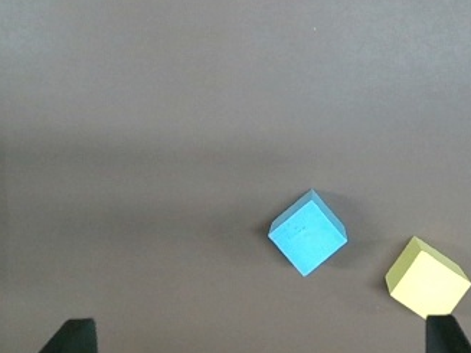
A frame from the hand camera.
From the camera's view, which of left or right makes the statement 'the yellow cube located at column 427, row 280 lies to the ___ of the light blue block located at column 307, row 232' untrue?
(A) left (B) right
A
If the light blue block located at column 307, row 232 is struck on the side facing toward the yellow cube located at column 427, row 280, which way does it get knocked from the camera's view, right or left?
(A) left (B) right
A
